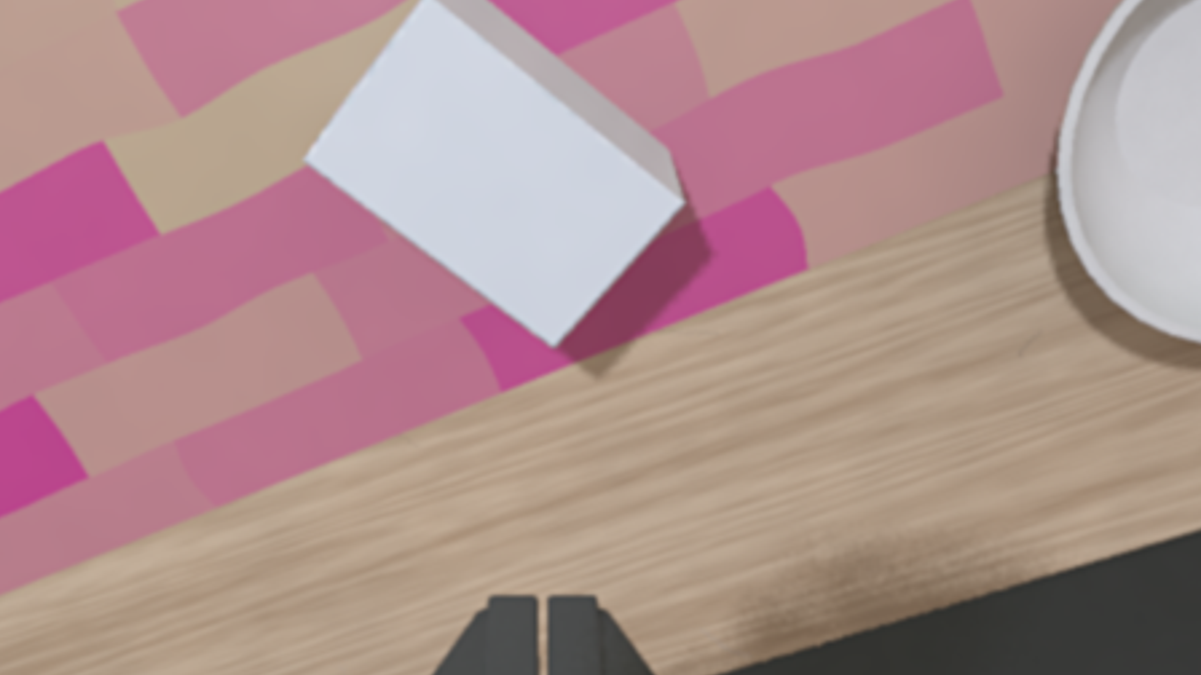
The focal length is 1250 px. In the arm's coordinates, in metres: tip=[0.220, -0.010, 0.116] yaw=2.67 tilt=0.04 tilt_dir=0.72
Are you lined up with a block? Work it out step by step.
Block: at (499, 162)
Spot straight below the gripper: (550, 172)
Error right in the picture ≈ -0.013 m
Error up in the picture ≈ 0.003 m
Picture right, in the arm's axes = (cos(yaw), sin(yaw)) = (cos(2.67), sin(2.67)) = (-0.891, 0.454)
Picture up, in the arm's axes = (-sin(yaw), cos(yaw)) = (-0.454, -0.891)
Move = error right × picture right + error up × picture up = -0.013 × (-0.891, 0.454) + 0.003 × (-0.454, -0.891) = (0.010, -0.009) m
Goal = tip + move = (0.220, -0.010) + (0.010, -0.009) = (0.230, -0.019) m
Length of the move = √(0.010² + (-0.009)²) = 0.013 m
Lined up (within 0.02 m)? 0.013 < 0.02, so yes
